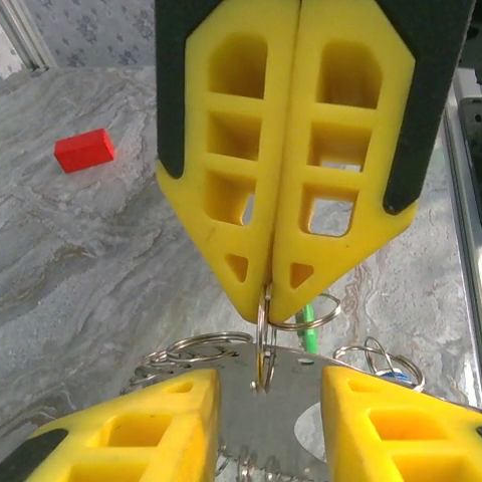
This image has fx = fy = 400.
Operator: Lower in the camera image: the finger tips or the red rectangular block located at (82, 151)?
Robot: The finger tips
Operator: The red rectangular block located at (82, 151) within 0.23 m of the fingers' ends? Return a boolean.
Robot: False
